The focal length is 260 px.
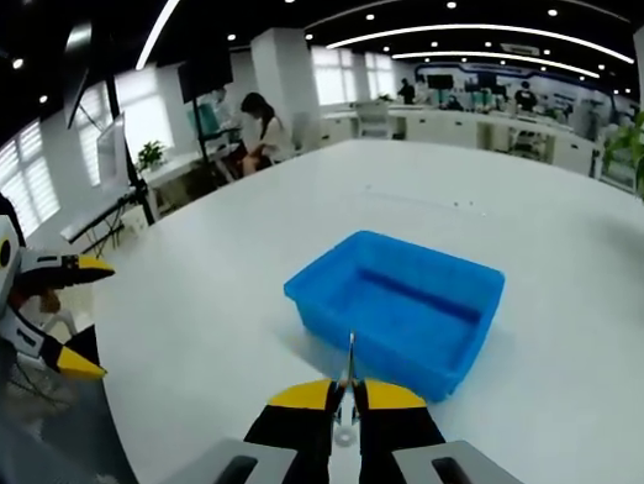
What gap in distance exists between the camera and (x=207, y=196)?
2.438ft

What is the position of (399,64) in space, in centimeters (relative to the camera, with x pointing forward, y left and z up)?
(485.9, -167.4, 415.7)

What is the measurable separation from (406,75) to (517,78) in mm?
2545

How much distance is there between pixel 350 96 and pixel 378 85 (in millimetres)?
745

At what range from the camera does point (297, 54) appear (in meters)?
3.554

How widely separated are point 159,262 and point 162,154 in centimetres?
296.2

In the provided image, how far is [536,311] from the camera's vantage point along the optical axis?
0.650 ft

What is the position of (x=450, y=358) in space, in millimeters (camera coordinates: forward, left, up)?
(186, -108, -99)

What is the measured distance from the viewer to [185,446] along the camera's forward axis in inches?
5.77

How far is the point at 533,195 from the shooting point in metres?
0.425

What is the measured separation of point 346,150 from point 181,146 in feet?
12.914

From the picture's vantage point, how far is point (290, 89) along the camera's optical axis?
12.233 ft

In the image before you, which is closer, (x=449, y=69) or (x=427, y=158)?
(x=427, y=158)

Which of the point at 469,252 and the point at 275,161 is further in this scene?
the point at 275,161

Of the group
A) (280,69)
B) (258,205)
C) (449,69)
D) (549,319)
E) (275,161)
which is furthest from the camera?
(449,69)

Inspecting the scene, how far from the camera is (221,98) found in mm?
2135

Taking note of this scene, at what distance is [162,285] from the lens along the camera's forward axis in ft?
1.188

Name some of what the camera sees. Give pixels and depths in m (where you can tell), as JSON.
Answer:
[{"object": "tweezers", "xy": [350, 371]}, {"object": "container", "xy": [397, 310], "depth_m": 0.246}]
